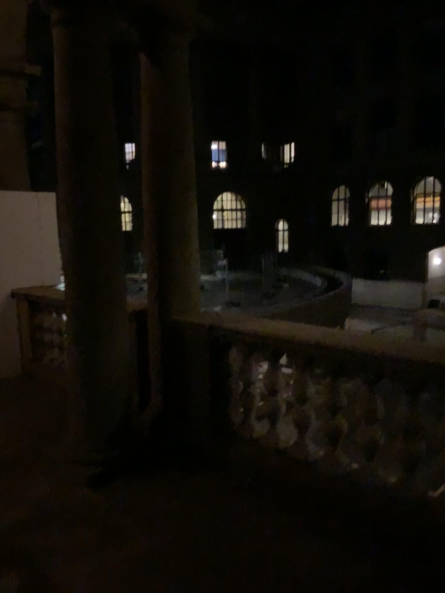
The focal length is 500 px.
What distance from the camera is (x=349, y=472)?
9.12 ft

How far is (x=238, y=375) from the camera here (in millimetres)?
3385

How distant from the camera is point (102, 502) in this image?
9.64 feet

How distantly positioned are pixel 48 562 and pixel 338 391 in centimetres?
172

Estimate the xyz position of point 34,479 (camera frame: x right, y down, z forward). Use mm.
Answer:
(-1213, 1232, 3230)

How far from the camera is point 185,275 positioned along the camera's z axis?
3691 mm

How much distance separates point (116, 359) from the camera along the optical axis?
11.0ft

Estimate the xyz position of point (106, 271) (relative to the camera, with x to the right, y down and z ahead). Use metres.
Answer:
(-0.74, -0.12, 3.20)

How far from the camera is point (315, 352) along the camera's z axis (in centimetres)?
279

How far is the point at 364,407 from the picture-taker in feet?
8.87

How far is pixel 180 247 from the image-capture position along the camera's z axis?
3.66m

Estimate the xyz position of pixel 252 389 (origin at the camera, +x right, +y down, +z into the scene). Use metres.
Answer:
(0.20, 0.65, 3.24)

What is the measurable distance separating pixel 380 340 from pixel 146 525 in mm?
1597

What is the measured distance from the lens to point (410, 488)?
255 cm
